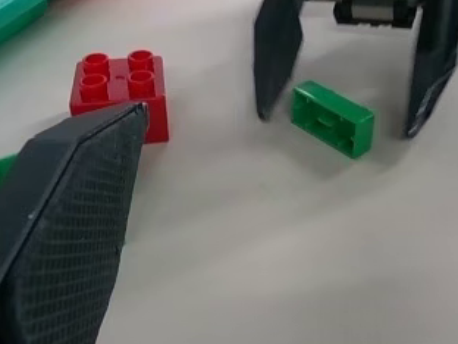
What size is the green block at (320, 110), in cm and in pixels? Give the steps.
Actual size ≈ 3.6 cm
Edge pixels: (293, 94), (371, 141)
Size in the image = √((371 − 293)² + (141 − 94)²) = 91 px
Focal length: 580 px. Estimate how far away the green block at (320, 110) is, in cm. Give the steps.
Distance from the camera = focal length × actual size ÷ size in the image = 580 × 3.6 ÷ 91 = 22.9 cm
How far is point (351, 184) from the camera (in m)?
0.203
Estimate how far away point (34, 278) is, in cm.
6.1
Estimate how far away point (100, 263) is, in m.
0.078
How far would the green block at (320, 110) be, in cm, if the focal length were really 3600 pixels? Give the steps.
Distance from the camera = focal length × actual size ÷ size in the image = 3600 × 3.6 ÷ 91 = 142.4 cm
